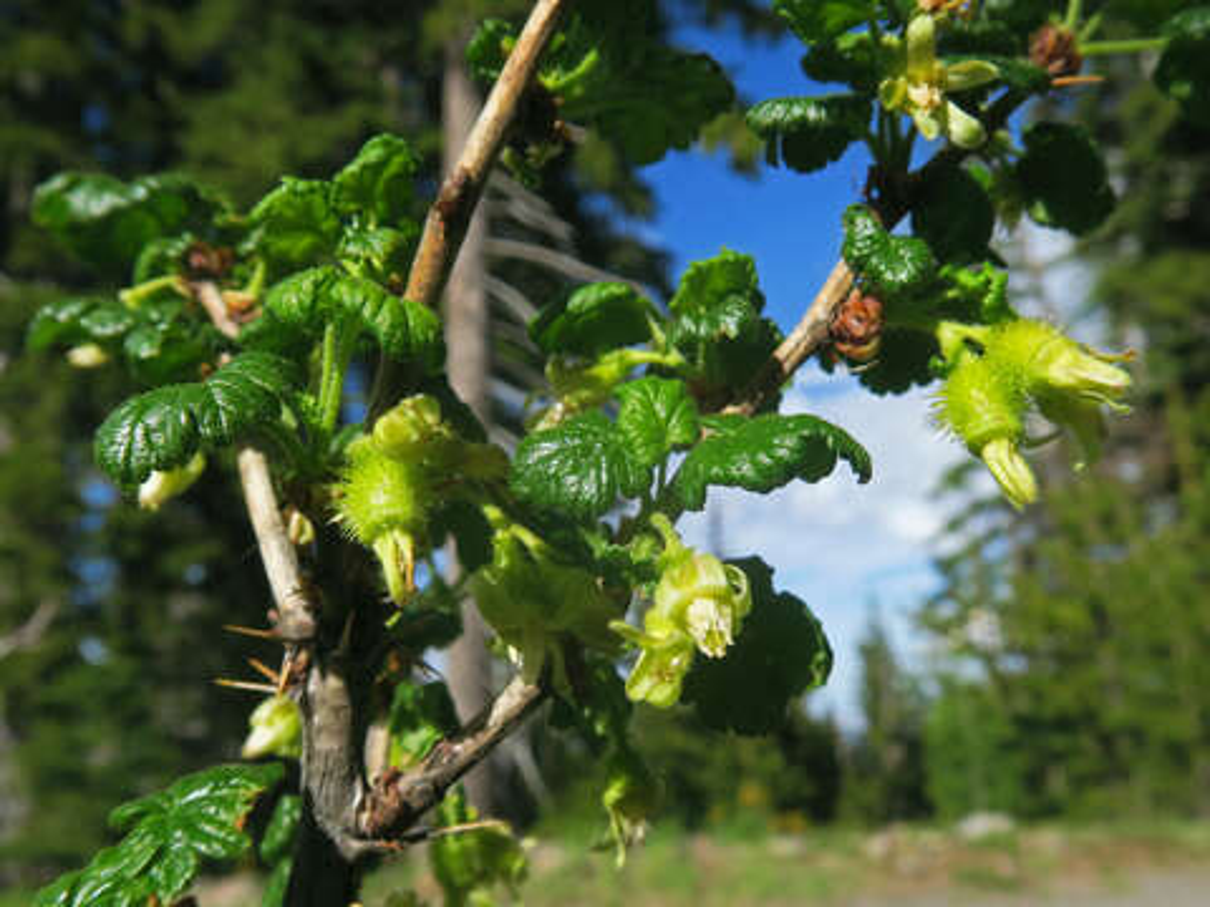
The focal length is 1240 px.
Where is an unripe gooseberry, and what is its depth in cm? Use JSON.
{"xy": [386, 512], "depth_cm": 9.6}
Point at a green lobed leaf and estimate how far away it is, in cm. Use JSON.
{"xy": [190, 416], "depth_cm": 9.0}
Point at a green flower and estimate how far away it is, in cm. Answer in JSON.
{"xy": [684, 618], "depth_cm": 9.4}
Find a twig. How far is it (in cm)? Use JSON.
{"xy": [265, 510], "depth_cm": 10.6}
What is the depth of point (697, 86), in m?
0.116
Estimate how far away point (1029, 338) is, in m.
0.103
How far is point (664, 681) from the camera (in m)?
0.094
